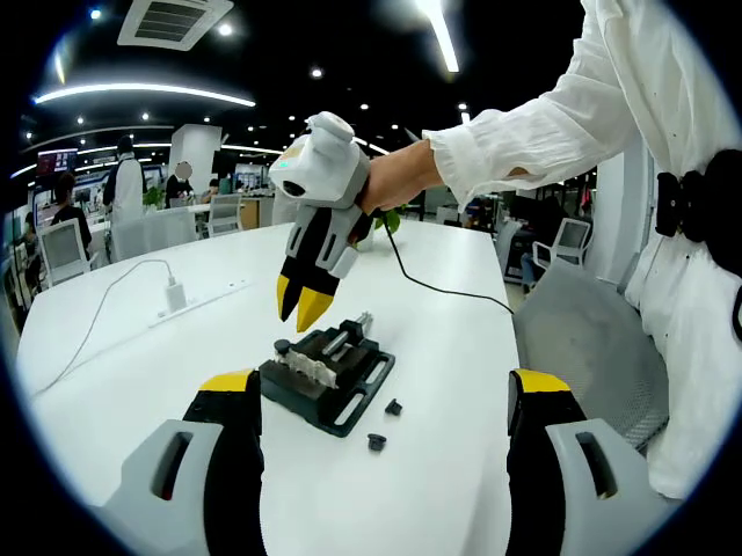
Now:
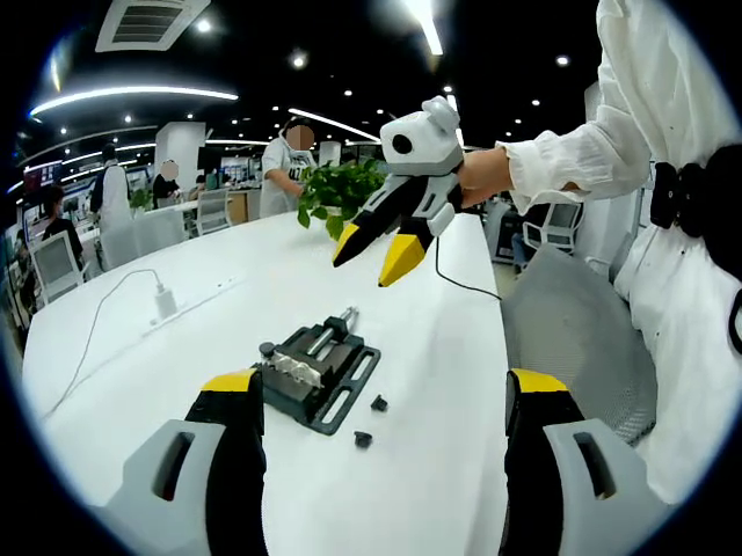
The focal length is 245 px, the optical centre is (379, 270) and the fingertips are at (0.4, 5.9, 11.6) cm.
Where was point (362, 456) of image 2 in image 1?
[374, 458]
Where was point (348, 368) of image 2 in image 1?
[362, 372]
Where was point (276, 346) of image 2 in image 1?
[291, 345]
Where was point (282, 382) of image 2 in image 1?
[295, 381]
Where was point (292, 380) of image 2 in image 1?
[306, 379]
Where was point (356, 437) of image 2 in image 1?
[370, 439]
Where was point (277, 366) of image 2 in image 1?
[291, 364]
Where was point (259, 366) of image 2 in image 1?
[271, 363]
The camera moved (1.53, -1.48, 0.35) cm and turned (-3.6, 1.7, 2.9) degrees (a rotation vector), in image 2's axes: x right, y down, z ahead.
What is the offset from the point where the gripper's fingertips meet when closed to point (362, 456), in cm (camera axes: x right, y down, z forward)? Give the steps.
Match in image 1: (374, 458)
Lens distortion: too large to triangulate
Depth by eye ≈ 18.7 cm
Right of the camera ≈ -1.7 cm
Down from the camera ≈ 18.1 cm
From the fingertips = (right, down, depth) − fingertips = (-1.7, 18.1, 18.7) − (0.4, 5.9, 11.6) = (-2.1, 12.2, 7.1) cm
Between the fingers? no
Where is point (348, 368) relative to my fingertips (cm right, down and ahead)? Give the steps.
Match in image 1: (362, 372)
Lens distortion: small
Without the rotation = (362, 372) rotated by (3.6, -1.7, -2.9) degrees = (360, 355)
Shift in y = 355 − 368 = -13 px
Pixels from centre = 355 − 270 = 85 px
Depth = (focal length × move down − pixels from centre × move ahead) / shift = (245 × (-1.48) − 85 × 0.35) / (-13) = (-362.6 − 29.75) / (-13) = -392.35 / (-13) = 30.2 cm
Right of the camera ≈ -4.0 cm
Down from the camera ≈ 12.9 cm
From the fingertips = (right, down, depth) − fingertips = (-4.0, 12.9, 30.2) − (0.4, 5.9, 11.6) = (-4.4, 7.0, 18.6) cm
Between the fingers? no
